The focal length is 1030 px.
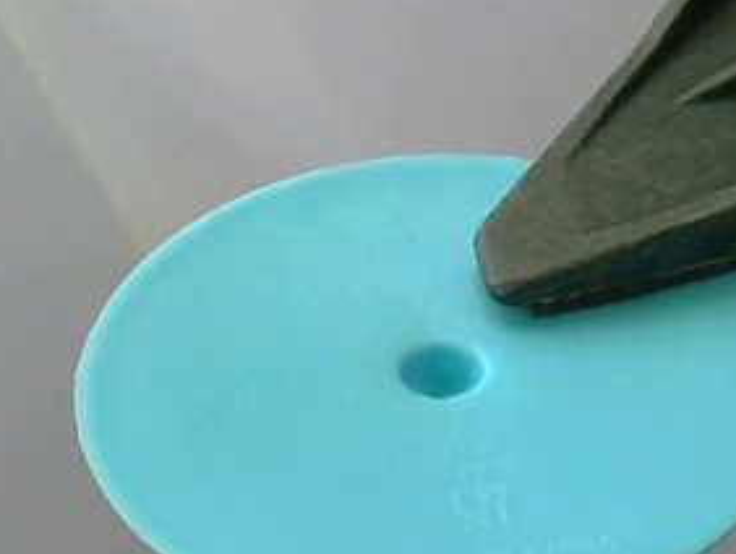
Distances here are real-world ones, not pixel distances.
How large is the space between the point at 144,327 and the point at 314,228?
0.083ft

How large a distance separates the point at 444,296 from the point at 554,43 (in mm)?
452

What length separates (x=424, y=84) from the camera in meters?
0.59

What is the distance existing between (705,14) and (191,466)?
92mm

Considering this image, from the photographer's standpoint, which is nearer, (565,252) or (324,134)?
(565,252)

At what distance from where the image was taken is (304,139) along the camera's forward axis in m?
0.66

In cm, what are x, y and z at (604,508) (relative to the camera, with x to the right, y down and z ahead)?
(2.0, 1.9, 8.2)

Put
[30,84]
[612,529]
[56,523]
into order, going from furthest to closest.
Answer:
[30,84]
[56,523]
[612,529]

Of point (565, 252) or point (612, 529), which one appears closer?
point (612, 529)

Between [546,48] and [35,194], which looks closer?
[546,48]

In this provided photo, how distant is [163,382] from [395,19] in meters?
0.51

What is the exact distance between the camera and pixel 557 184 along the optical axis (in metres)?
0.12

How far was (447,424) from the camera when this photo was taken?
0.299 ft

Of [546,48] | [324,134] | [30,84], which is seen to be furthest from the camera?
[30,84]

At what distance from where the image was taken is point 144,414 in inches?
3.70

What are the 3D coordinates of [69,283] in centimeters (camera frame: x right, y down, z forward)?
(-21.6, 0.7, 77.2)

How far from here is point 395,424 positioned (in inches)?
3.60

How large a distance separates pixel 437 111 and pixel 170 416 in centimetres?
51.5

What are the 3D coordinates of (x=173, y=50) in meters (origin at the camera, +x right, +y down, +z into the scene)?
(-0.121, -0.140, 0.679)

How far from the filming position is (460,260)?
0.12 metres

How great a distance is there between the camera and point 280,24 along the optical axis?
62.3 cm

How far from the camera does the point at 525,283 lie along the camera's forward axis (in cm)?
10.9
